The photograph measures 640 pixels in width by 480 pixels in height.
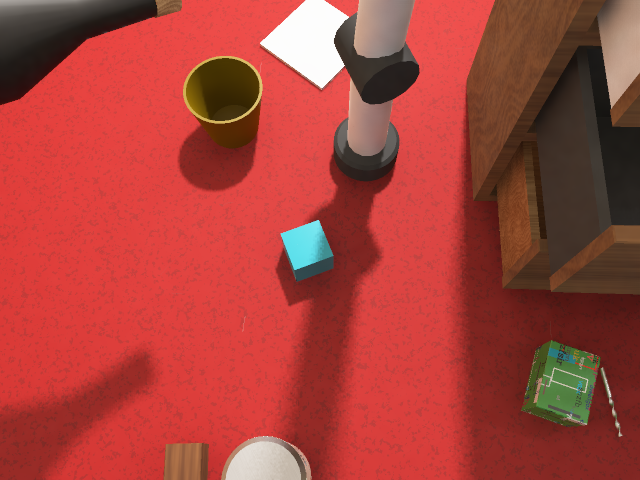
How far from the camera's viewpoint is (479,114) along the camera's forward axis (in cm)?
64.9

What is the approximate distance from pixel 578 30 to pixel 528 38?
0.282 feet

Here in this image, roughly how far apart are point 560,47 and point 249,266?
370mm

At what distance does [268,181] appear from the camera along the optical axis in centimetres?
68.0

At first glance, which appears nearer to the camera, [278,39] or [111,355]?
[111,355]

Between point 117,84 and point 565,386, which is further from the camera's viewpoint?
point 117,84

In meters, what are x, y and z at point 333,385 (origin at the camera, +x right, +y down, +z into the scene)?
(0.014, 0.146, 0.601)

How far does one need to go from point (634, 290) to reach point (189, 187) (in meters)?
0.456

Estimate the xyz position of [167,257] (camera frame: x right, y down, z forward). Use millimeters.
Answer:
(-165, 19, 650)

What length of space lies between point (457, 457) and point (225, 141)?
0.409 metres

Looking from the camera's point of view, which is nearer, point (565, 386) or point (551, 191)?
point (551, 191)

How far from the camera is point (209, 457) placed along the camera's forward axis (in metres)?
0.579

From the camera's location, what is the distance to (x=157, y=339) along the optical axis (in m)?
0.620

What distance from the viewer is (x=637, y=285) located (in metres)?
0.453

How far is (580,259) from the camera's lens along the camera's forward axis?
1.383 feet

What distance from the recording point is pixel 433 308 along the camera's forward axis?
0.626 metres

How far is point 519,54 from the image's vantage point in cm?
50.9
